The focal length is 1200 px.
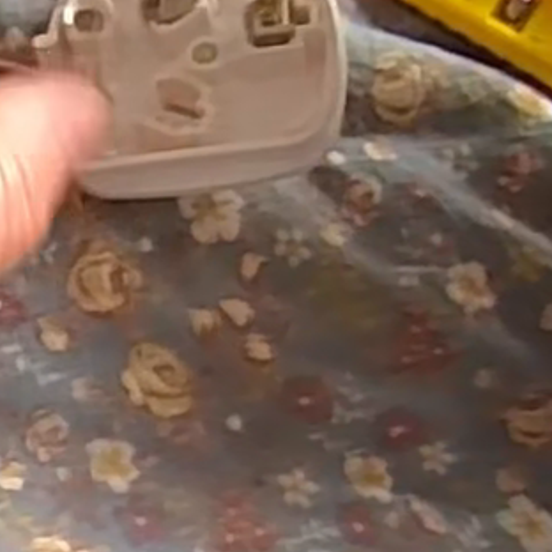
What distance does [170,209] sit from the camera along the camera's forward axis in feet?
0.709

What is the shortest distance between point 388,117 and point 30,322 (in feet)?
0.260

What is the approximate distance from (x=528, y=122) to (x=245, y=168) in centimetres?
6.0

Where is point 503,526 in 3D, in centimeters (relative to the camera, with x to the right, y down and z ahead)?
(4.2, 4.7, 22.4)

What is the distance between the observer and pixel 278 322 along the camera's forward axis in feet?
0.702

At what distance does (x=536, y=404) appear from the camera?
0.224 m

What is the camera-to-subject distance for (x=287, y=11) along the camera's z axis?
20.9cm

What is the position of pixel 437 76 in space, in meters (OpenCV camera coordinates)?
(0.030, -0.037, 0.232)

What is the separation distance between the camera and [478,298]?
0.221 meters

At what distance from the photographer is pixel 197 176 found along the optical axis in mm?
203

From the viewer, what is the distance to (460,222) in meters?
0.223

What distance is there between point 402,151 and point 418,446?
0.056 m

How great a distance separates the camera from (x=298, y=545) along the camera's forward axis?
0.693ft

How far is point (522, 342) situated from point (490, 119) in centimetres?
4.3

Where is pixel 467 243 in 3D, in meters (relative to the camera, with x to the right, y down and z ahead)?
(0.035, -0.006, 0.223)

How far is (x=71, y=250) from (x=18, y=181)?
0.042 metres

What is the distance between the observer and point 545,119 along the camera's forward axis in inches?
9.09
